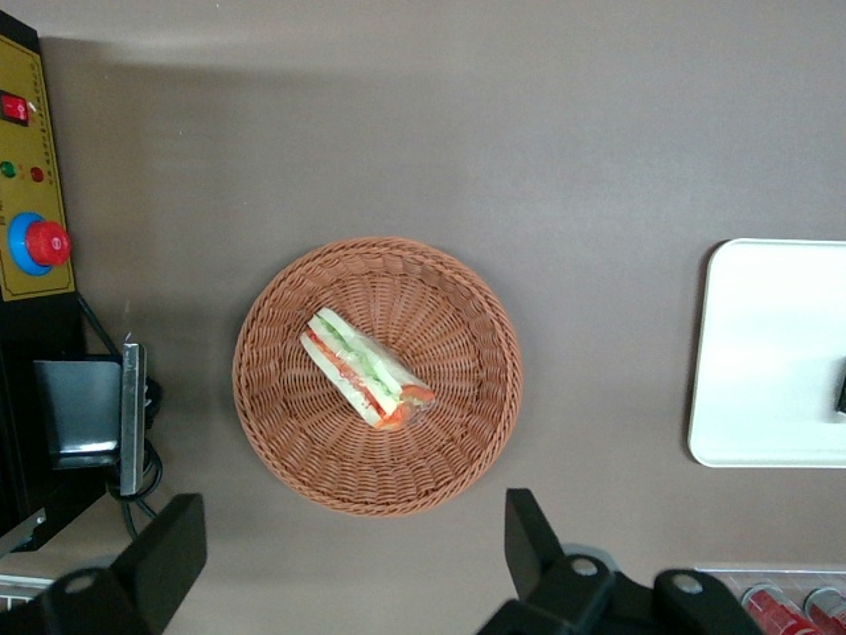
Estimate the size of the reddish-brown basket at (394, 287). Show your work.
True size ≈ 29.1 cm
Edge pixels: (233, 376), (521, 376)
Apparent size = 521 - 233 = 288 px
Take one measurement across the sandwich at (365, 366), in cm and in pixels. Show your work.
True size ≈ 5.8 cm
Edge pixels: (343, 393), (383, 347)
Apparent size = √((383 - 343)² + (393 - 347)²) = 61 px
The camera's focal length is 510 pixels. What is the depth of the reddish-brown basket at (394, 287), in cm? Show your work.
Depth = focal length · true size / apparent size = 510 · 29.1 / 288 = 51.5 cm
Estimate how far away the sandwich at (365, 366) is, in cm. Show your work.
Depth = focal length · true size / apparent size = 510 · 5.8 / 61 = 48.5 cm
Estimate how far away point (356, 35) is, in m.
0.518
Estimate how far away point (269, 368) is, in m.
0.543
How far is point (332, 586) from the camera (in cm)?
61.8
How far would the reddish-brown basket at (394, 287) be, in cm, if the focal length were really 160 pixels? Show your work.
Depth = focal length · true size / apparent size = 160 · 29.1 / 288 = 16.2 cm
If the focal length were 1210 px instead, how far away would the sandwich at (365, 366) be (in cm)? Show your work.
Depth = focal length · true size / apparent size = 1210 · 5.8 / 61 = 115.0 cm
